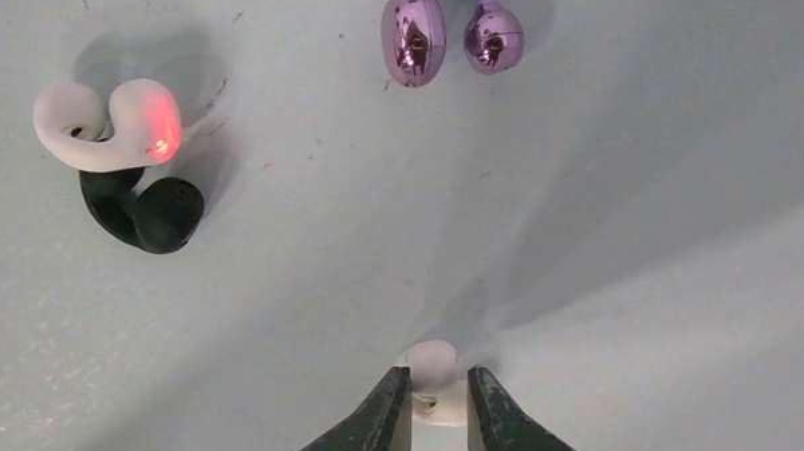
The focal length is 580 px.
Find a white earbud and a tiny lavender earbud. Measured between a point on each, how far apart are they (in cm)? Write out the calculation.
White earbud: at (70, 121), depth ≈ 11.5 cm
Tiny lavender earbud: at (492, 38), depth ≈ 11.5 cm
Gap across the image ≈ 8.6 cm
Depth gap = 11.5 − 11.5 = 0.0 cm
Distance = √(gap across the image² + depth gap²) = √(8.6² + 0.0²) = 8.6 cm
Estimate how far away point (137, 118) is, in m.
0.113
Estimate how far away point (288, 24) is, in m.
0.120
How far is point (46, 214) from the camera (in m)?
0.134
